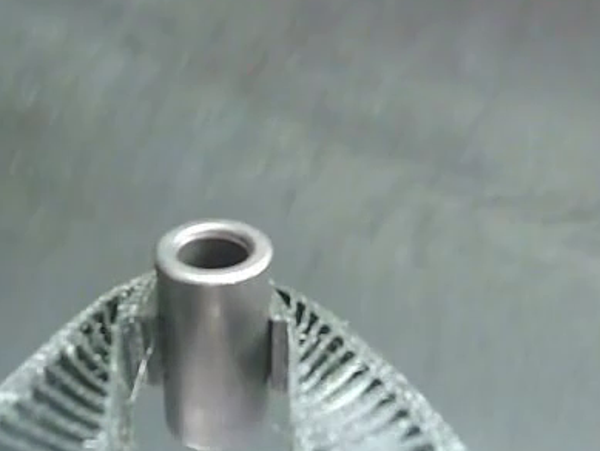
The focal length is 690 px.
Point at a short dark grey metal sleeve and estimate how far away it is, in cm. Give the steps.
Location: (213, 346)
Edge pixels: (158, 335), (272, 335)
Size in pixels = 272 - 158 = 114 px
Actual size ~ 2.0 cm
Depth = focal length * actual size / size in pixels = 690 * 2.0 / 114 = 12.1 cm
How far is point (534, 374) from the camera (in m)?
0.241
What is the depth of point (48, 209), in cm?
20.1
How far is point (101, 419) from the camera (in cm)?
9.4
